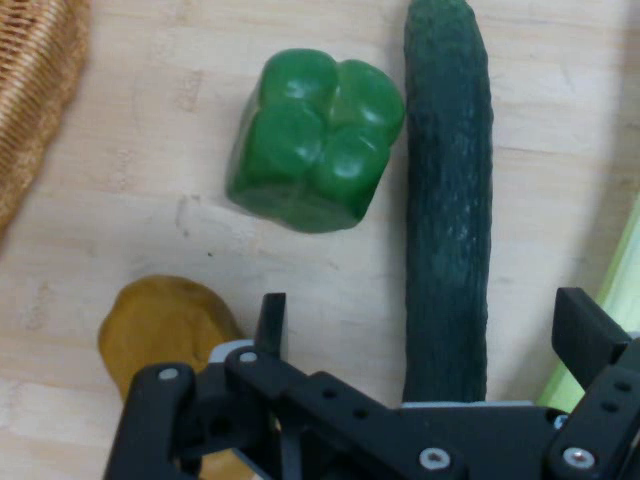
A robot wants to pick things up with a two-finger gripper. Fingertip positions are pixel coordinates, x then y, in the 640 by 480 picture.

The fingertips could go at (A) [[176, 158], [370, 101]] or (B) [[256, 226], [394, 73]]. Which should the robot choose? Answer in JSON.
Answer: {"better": "B", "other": "finger_hits_object"}

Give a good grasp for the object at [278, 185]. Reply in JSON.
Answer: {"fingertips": [[213, 152], [425, 126]]}

